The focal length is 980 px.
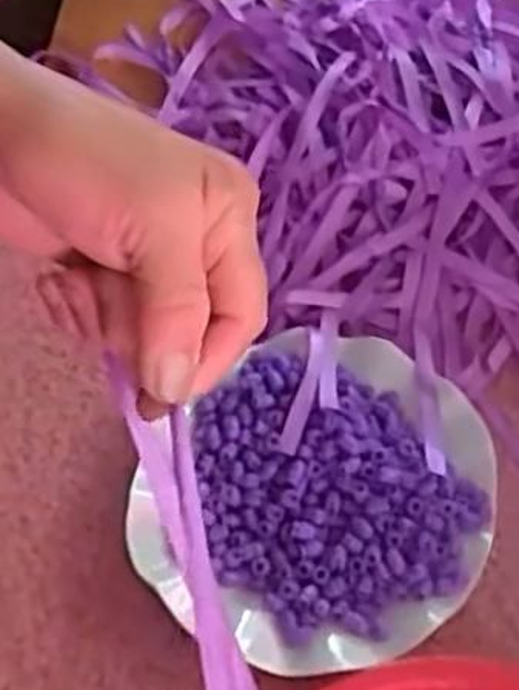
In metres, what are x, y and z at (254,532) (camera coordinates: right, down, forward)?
(-0.001, 0.094, 0.512)

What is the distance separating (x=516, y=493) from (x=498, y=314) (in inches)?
4.46

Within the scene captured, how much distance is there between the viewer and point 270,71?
69.7 cm

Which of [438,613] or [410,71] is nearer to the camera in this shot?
[438,613]

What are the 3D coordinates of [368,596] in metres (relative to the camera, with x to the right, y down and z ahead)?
(0.055, 0.123, 0.492)

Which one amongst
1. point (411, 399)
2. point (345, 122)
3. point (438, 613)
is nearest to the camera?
point (438, 613)

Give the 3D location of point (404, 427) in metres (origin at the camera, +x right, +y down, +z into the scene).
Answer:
(0.080, 0.045, 0.539)

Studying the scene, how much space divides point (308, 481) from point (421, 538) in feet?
0.211

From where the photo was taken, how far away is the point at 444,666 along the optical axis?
47.2cm

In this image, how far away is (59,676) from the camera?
500 millimetres

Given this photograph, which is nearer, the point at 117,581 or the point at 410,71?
the point at 117,581

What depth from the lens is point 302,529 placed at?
506 millimetres

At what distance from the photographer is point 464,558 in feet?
1.620

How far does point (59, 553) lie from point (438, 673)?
0.202 metres

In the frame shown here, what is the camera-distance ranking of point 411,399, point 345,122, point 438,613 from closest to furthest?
point 438,613, point 411,399, point 345,122

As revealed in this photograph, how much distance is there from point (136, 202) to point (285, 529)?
9.59 inches

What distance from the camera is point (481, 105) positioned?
2.078 ft

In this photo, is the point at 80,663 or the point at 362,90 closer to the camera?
the point at 80,663

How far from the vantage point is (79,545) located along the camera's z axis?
53.4cm

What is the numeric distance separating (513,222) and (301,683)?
31.1 centimetres

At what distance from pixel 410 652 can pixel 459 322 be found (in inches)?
7.85

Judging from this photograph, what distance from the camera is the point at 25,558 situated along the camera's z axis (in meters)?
0.533

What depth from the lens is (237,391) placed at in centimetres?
54.4
